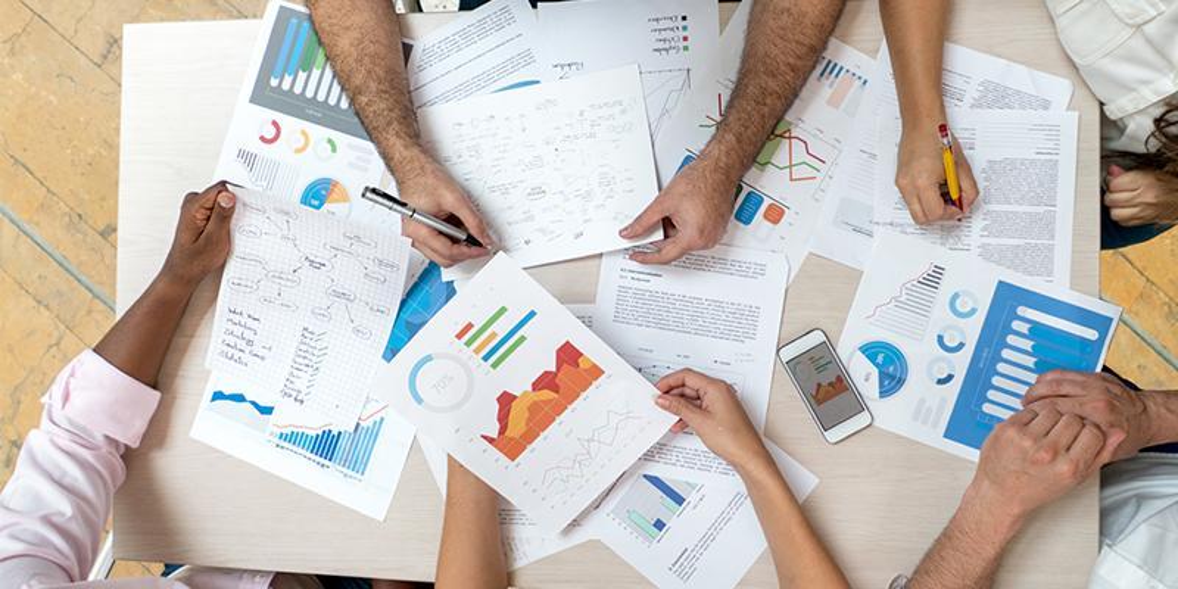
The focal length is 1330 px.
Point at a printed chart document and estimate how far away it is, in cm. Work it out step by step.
Position in the image: (523, 395)
Edges: (426, 324), (623, 468)
Apparent size = √((623 − 426)² + (468 − 324)²) = 244 px
Real size ≈ 27.4 cm
Distance from the camera = focal length × real size ÷ apparent size = 1330 × 27.4 ÷ 244 = 149.4 cm
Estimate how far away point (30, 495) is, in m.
1.53
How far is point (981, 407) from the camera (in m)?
1.49
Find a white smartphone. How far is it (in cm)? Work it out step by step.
Position in the image: (825, 386)
Edges: (797, 339), (851, 433)
Apparent size = √((851 − 797)² + (433 − 339)²) = 108 px
Real size ≈ 12.3 cm
Distance from the camera = focal length × real size ÷ apparent size = 1330 × 12.3 ÷ 108 = 151.5 cm
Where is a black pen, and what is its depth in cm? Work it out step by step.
Position in the image: (418, 215)
Edges: (364, 190), (485, 246)
Apparent size = √((485 − 364)² + (246 − 190)²) = 133 px
Real size ≈ 14.9 cm
Distance from the camera = focal length × real size ÷ apparent size = 1330 × 14.9 ÷ 133 = 149.0 cm
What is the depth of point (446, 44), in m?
1.59
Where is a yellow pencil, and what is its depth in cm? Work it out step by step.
Position in the image: (950, 167)
Edges: (943, 122), (959, 208)
Apparent size = √((959 − 943)² + (208 − 122)²) = 87 px
Real size ≈ 9.6 cm
Distance from the camera = focal length × real size ÷ apparent size = 1330 × 9.6 ÷ 87 = 146.8 cm
